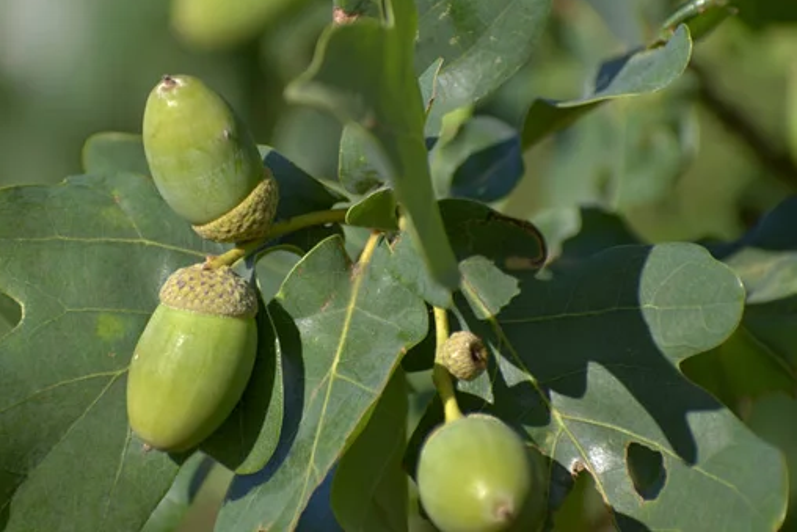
How far does the camera sit from the immature acorn at (x=192, y=358)? Answer in meters.
=> 0.273 m
What depth does the camera see the leaf stem at (x=275, y=234) at? Answer in meters.
=> 0.297 m
What distance is the acorn cap at (x=209, y=292) from the camera at? Answer in meters.
=> 0.279 m
depth from camera for the point at (x=5, y=388)
Answer in meters.
=> 0.285 m
From this vantage point, how far off is the point at (x=102, y=368)? Answer in meters.
=> 0.289 m
what is distance of the point at (x=32, y=198) to the camera
Answer in meters.
=> 0.298 m
